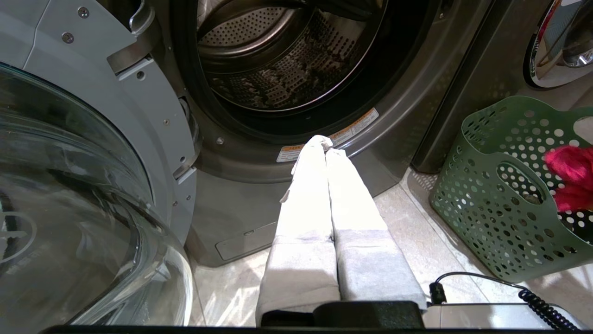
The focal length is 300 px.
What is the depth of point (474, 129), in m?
0.809
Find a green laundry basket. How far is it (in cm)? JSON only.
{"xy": [528, 240], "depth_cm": 65.9}
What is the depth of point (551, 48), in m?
0.669
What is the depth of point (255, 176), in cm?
61.4
